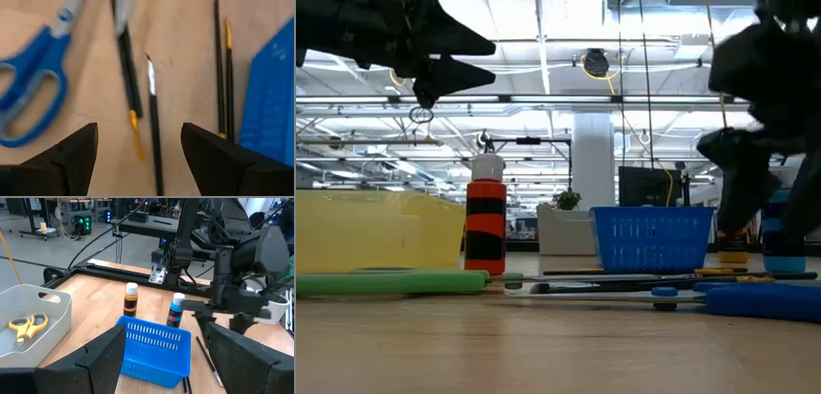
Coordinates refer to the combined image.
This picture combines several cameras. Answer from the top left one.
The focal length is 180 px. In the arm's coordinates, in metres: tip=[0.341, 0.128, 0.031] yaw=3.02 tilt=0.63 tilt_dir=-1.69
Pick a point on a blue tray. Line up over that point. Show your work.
Blue tray: pixel (273, 93)
Going straight down, the gripper lands at: (134, 133)
Gap right in the image ≈ 0.085 m
Gap up in the image ≈ 0.021 m
Image right, in the arm's axes = (cos(yaw), sin(yaw)) = (cos(3.02), sin(3.02)) = (-0.993, 0.121)
Image up, in the arm's axes = (-sin(yaw), cos(yaw)) = (-0.121, -0.993)
Move = gap right · image right + gap up · image up = 0.085 · (-0.993, 0.121) + 0.021 · (-0.121, -0.993) = (-0.087, -0.011) m
Goal = tip + move = (0.341, 0.128) + (-0.087, -0.011) = (0.254, 0.117) m
Length of the move = √((-0.087)² + (-0.011)²) = 0.088 m
Already lined up (within 0.02 m)? 0.088 ≥ 0.02, so no
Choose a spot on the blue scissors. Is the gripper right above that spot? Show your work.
Blue scissors: pixel (18, 95)
Going straight down, the gripper lands at: (134, 133)
Gap right in the image ≈ -0.089 m
Gap up in the image ≈ 0.026 m
Image right, in the arm's axes = (cos(yaw), sin(yaw)) = (cos(3.02), sin(3.02)) = (-0.993, 0.121)
Image up, in the arm's axes = (-sin(yaw), cos(yaw)) = (-0.121, -0.993)
Move = gap right · image right + gap up · image up = -0.089 · (-0.993, 0.121) + 0.026 · (-0.121, -0.993) = (0.085, -0.037) m
Goal = tip + move = (0.341, 0.128) + (0.085, -0.037) = (0.426, 0.091) m
Length of the move = √(0.085² + (-0.037)²) = 0.093 m
Lined up (within 0.02 m)? 0.093 ≥ 0.02, so no
